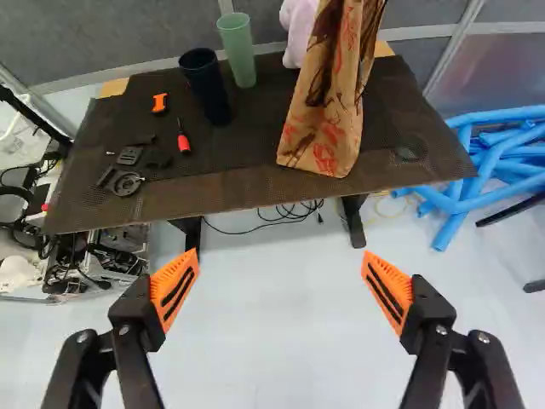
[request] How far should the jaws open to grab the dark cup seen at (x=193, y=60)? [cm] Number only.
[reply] 7.9
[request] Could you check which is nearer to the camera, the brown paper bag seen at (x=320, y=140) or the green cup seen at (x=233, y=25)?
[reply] brown paper bag
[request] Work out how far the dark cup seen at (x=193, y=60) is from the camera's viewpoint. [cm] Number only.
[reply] 50.0
